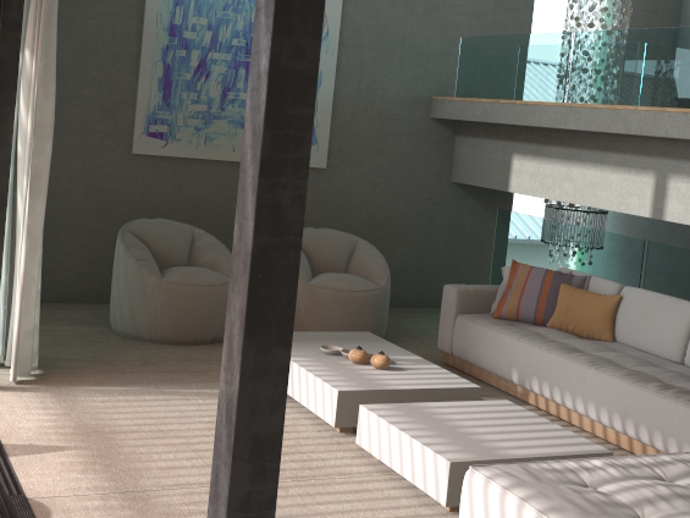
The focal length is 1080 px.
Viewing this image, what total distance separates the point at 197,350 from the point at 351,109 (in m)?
2.97

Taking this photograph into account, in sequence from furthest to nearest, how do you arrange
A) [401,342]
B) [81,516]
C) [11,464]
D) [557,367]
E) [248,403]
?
[401,342] > [557,367] > [11,464] > [81,516] > [248,403]

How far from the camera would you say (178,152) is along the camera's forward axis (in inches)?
349

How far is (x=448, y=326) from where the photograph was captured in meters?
7.71

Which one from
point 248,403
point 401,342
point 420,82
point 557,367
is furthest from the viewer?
point 420,82

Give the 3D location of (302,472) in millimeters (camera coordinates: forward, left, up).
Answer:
(5212, 201, -1004)

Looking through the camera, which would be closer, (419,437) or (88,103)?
(419,437)

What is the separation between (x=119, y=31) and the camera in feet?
28.0

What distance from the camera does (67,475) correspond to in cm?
487

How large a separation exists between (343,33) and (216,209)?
6.24ft

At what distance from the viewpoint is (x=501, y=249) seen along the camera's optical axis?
1017 centimetres

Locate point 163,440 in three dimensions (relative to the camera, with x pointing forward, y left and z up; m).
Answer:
(5.49, 0.90, -0.90)

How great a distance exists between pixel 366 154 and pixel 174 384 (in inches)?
146

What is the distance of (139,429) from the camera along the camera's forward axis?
5631 mm

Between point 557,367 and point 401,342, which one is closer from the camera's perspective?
point 557,367

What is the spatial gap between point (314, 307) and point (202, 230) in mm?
1102

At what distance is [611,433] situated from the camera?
6.16 m

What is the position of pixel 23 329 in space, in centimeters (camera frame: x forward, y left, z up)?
(630, 184, -40)

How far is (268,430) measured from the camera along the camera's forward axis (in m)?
2.51

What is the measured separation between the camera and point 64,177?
28.0 ft

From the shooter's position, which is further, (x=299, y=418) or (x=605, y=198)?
(x=605, y=198)

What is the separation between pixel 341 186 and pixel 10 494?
5.39 metres

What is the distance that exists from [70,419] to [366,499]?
1.71 m
